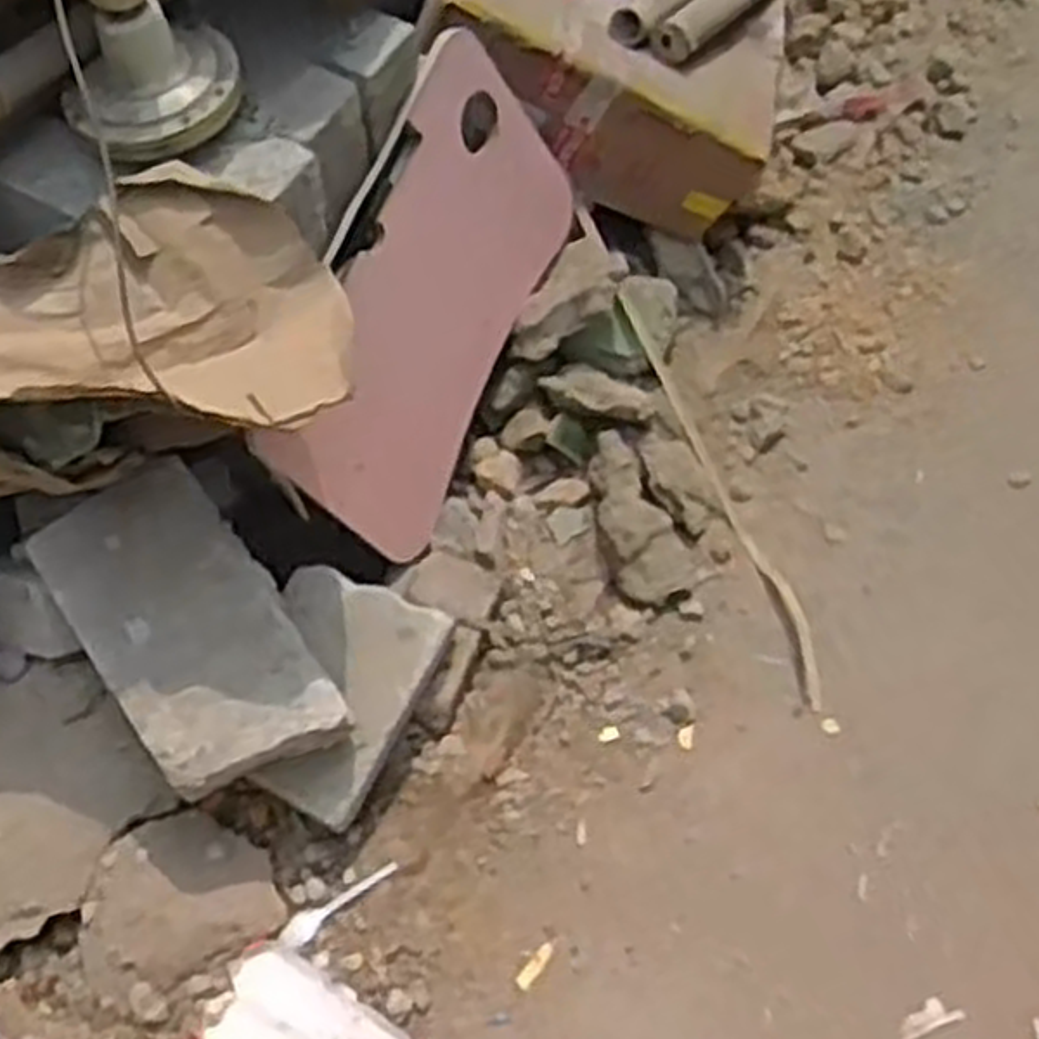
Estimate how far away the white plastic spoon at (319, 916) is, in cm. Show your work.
Edge pixels: (285, 948), (390, 861)
Physical size across the view ≈ 15.4 cm
Apparent size = √((390 - 285)² + (948 - 861)²) = 136 px
Focal length ≈ 1320 px
Distance = focal length × physical size / apparent size = 1320 × 15.4 / 136 = 149.5 cm
